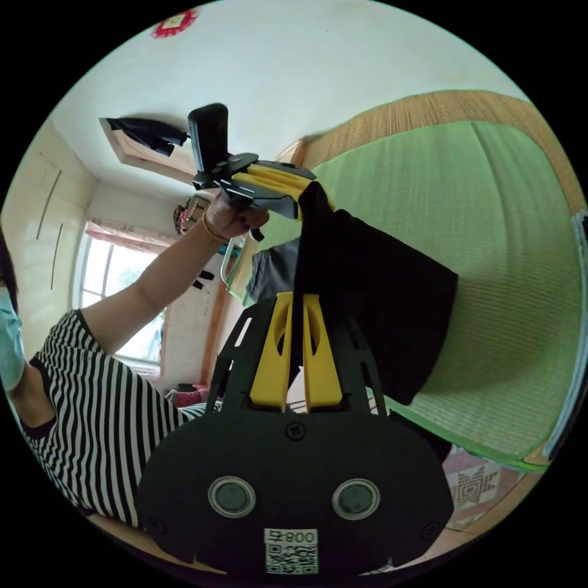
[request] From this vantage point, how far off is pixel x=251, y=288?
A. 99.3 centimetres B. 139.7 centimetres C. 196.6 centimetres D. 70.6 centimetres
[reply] D
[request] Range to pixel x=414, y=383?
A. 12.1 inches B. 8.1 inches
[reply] B
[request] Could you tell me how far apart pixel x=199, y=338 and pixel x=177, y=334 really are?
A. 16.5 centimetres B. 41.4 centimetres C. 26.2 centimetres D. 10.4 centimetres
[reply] B
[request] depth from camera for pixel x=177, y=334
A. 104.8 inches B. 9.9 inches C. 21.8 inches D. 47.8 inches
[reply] A
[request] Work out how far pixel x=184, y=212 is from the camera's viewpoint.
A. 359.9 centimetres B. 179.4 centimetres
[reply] B
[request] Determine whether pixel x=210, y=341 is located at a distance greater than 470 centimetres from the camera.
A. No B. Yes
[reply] A
